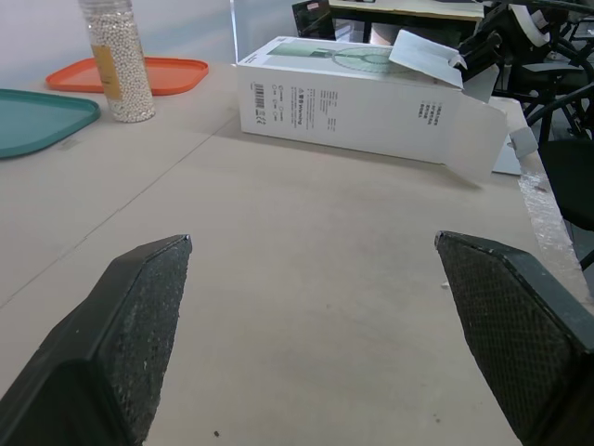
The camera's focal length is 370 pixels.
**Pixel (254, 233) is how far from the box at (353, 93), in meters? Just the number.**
0.192

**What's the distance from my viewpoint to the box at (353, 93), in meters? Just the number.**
0.383

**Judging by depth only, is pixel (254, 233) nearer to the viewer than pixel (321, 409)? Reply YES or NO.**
NO.

